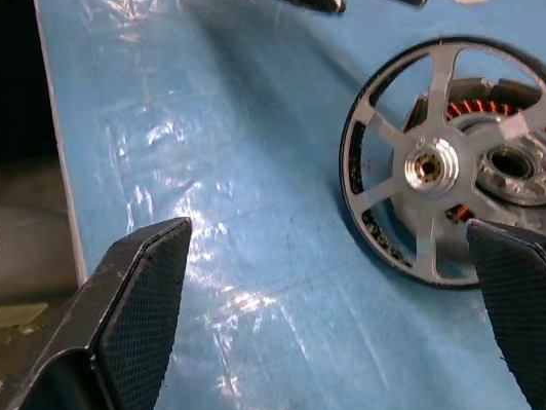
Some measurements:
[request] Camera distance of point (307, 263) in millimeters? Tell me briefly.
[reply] I'd estimate 162 mm.
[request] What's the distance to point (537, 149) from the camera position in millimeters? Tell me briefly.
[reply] I'd estimate 152 mm.
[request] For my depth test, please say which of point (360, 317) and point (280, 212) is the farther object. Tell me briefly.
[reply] Probably point (280, 212).
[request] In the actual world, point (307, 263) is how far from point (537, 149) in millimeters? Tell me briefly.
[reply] About 100 mm, straight-line.
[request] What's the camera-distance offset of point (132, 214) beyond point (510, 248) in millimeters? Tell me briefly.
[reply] Close to 91 mm.
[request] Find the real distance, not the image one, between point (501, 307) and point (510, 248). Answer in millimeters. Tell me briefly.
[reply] About 14 mm, straight-line.
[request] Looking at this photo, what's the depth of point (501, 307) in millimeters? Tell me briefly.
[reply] I'd say 87 mm.
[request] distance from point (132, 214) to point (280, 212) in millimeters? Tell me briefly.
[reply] My estimate is 63 mm.
